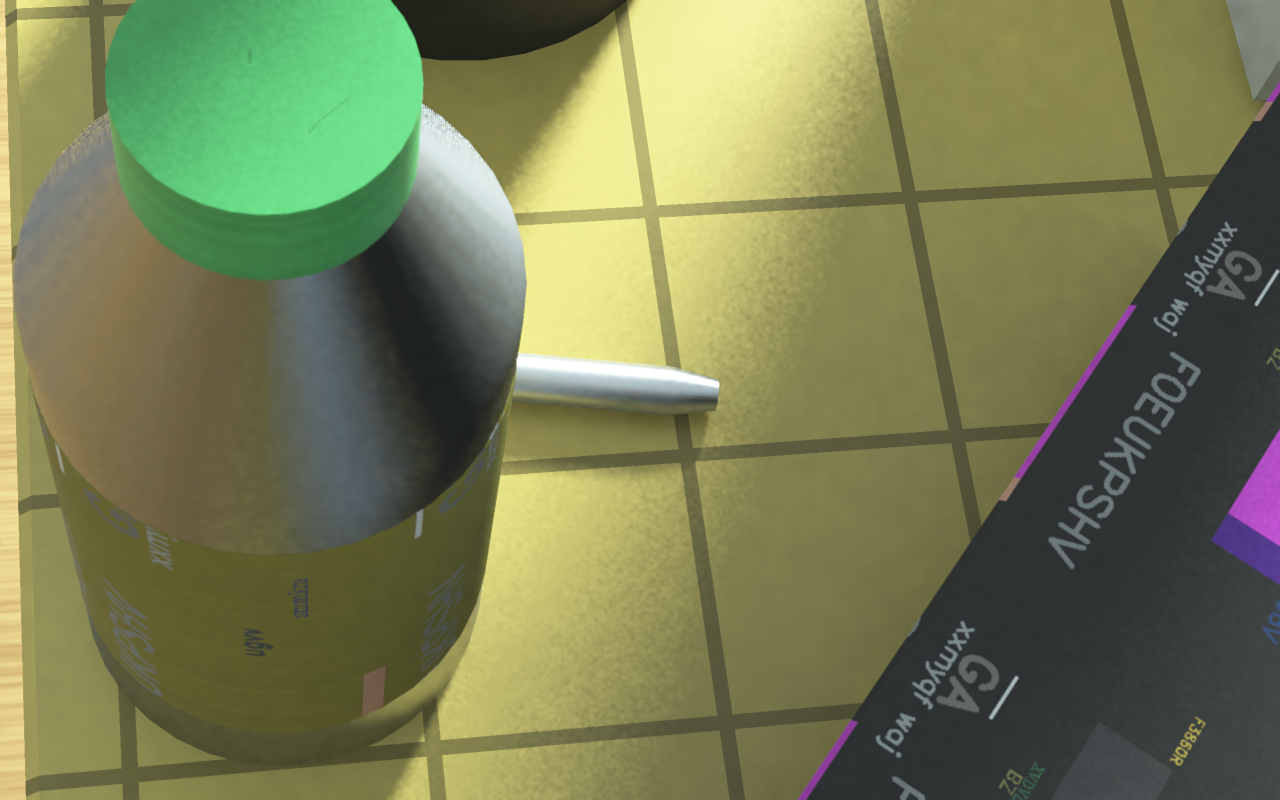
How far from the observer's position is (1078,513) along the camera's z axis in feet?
0.997

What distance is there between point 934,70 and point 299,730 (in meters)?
0.153

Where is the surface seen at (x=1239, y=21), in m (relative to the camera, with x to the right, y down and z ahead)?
(0.098, -0.062, 0.413)

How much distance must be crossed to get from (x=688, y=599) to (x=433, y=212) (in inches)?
4.62

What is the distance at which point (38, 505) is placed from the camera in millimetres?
357

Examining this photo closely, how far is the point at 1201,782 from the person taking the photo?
0.291 meters

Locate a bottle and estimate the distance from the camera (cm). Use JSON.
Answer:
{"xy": [273, 372], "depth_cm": 25.4}

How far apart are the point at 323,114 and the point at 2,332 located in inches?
32.86

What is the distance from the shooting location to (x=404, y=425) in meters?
0.264

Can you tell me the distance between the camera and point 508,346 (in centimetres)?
27.3

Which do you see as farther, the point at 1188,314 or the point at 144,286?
the point at 1188,314

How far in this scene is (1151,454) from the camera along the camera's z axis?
308 mm

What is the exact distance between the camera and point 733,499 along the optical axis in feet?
1.213

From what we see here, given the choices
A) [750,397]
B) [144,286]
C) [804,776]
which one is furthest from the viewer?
[750,397]

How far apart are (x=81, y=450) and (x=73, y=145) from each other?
0.034 m

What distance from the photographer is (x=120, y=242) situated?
0.252 m

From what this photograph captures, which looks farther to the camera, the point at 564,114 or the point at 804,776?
the point at 564,114

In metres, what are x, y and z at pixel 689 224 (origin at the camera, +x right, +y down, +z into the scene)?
(0.008, -0.027, 0.389)
